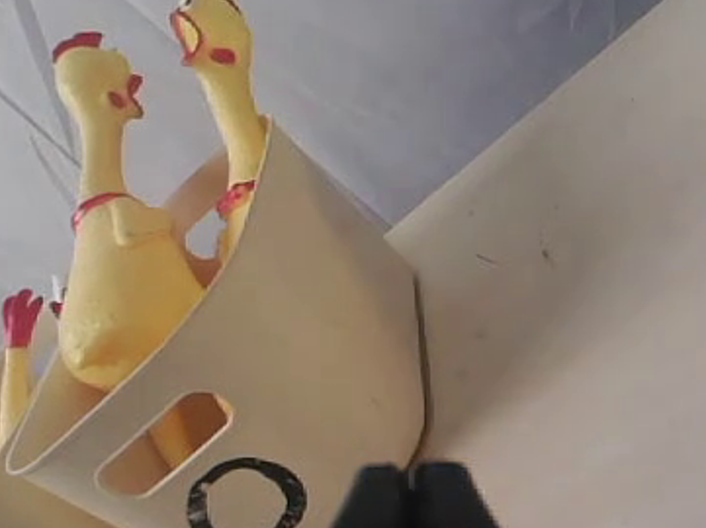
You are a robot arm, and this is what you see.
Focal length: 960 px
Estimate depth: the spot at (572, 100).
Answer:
About 64.3cm.
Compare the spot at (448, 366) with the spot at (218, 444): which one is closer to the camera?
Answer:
The spot at (218, 444).
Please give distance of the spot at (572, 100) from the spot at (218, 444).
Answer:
About 34.0cm.
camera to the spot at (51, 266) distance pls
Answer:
About 92.0cm.
